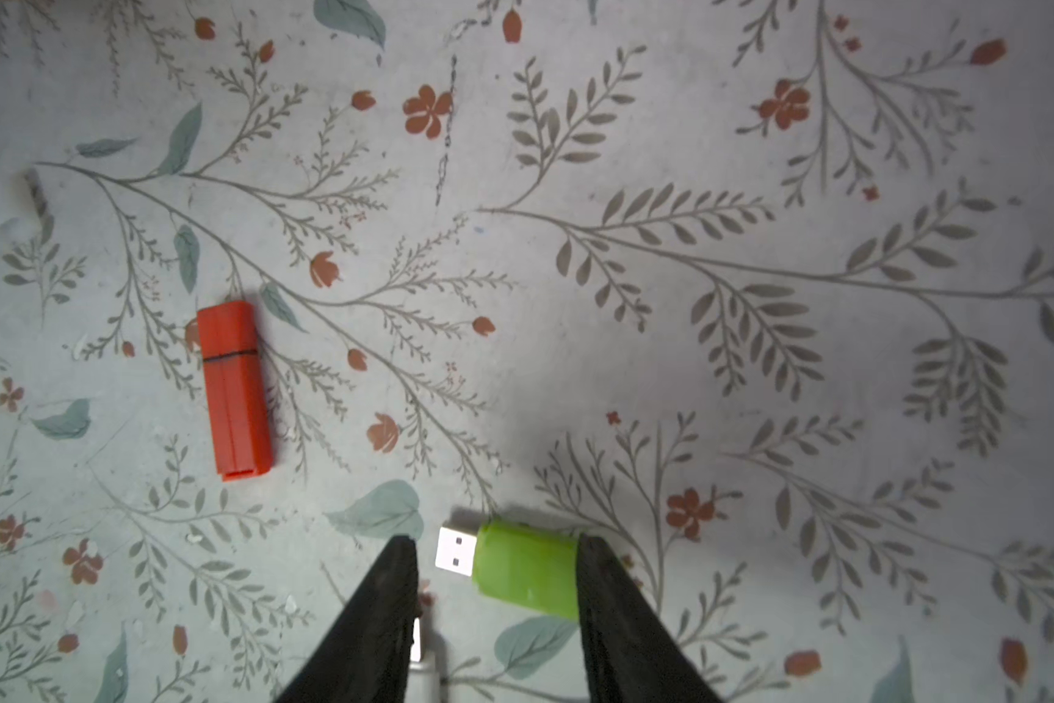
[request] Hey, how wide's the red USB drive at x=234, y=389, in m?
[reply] Looks like 0.019 metres.
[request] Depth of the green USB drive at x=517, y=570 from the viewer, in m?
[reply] Somewhere near 0.121 metres.
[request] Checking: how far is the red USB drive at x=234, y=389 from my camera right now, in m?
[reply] It's 0.138 metres away.
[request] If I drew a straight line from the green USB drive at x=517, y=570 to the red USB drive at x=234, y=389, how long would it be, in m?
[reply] Somewhere around 0.107 metres.
